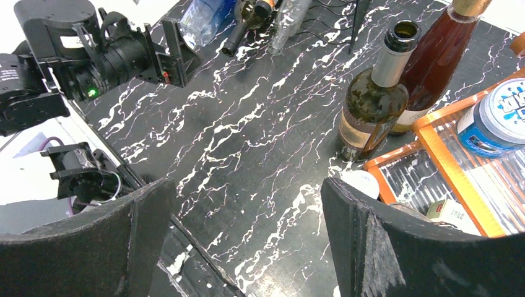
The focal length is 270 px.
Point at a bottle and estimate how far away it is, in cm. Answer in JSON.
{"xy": [374, 106], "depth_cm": 31.4}
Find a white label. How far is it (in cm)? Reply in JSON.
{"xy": [72, 43], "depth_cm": 28.7}
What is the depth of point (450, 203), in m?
0.378
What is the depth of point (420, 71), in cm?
33.9
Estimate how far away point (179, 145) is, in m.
0.566
